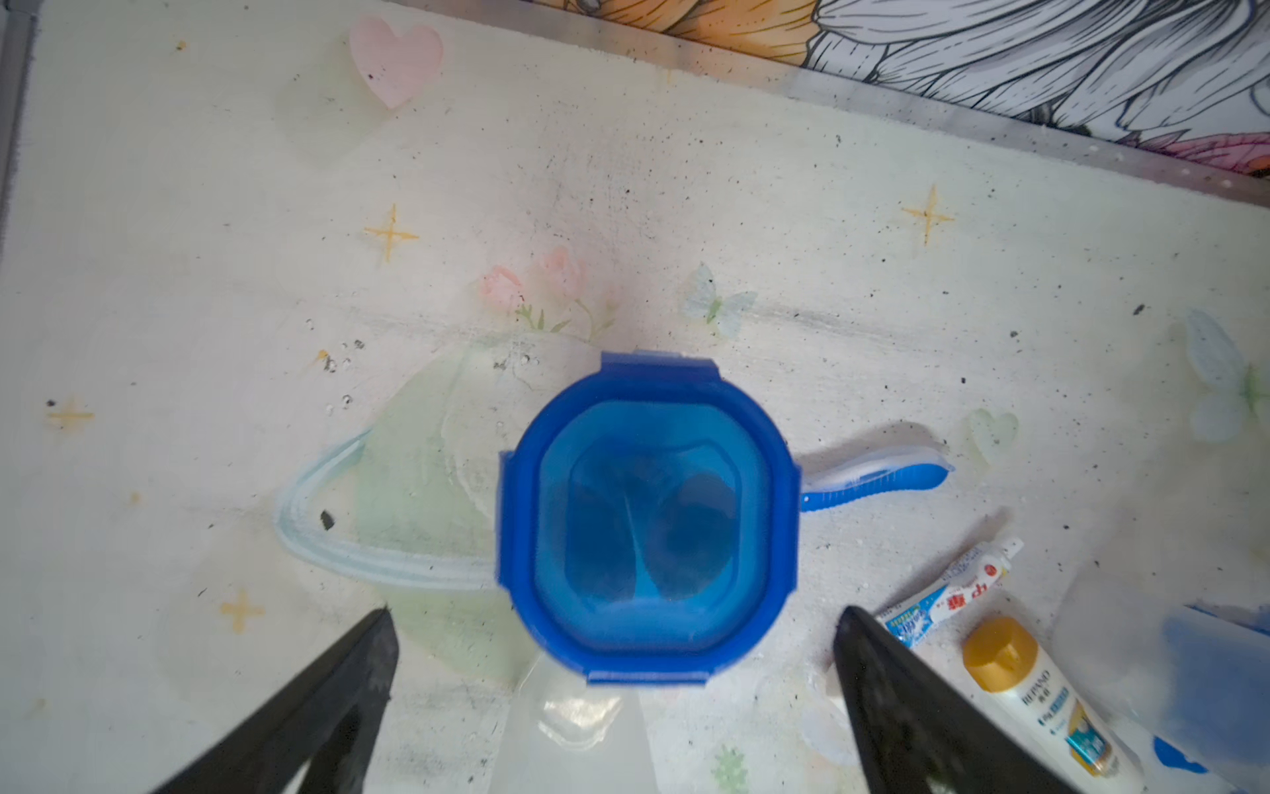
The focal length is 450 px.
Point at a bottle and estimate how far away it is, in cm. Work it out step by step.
Position in the image: (1012, 668)
Edge pixels: (1030, 734), (1078, 693)
Apparent size = √((1078 − 1030)² + (734 − 693)²) = 63 px
Physical size ≈ 3.7 cm
Depth = focal length × physical size / apparent size = 450 × 3.7 / 63 = 26.4 cm
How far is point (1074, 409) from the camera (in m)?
0.293
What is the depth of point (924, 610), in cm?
27.4
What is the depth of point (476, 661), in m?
0.263
